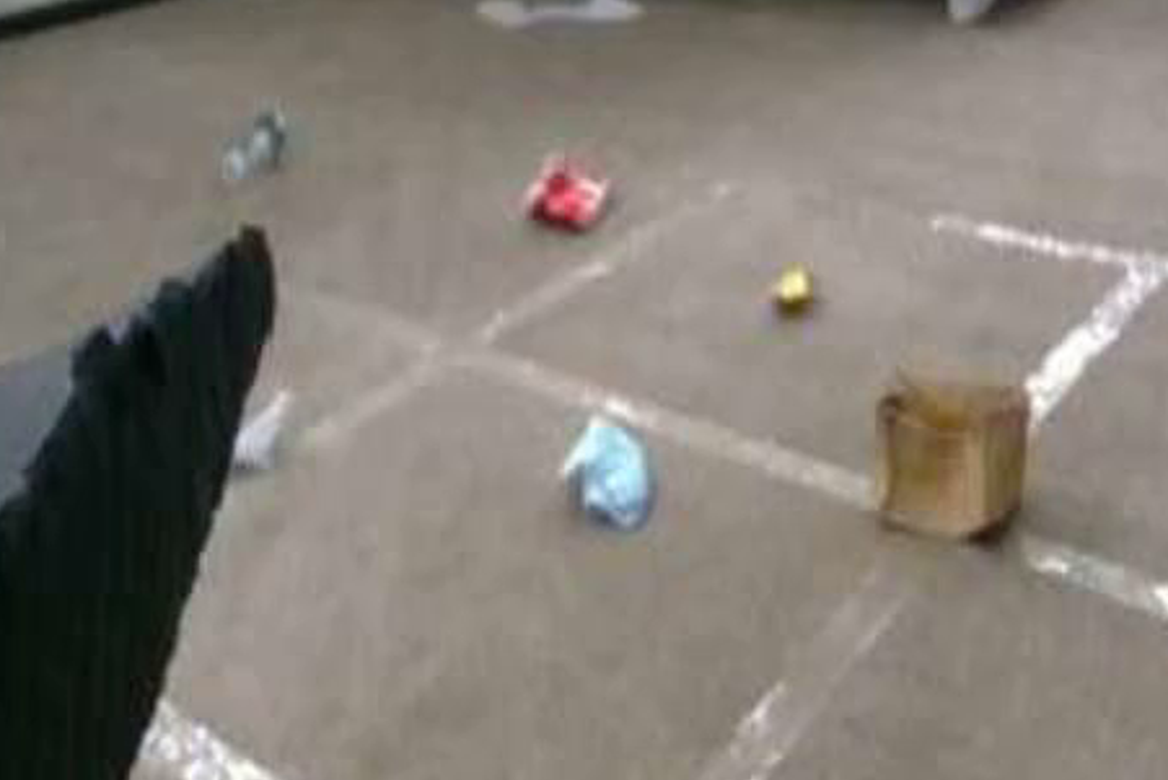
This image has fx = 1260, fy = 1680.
the brown bag width:
0.13 m
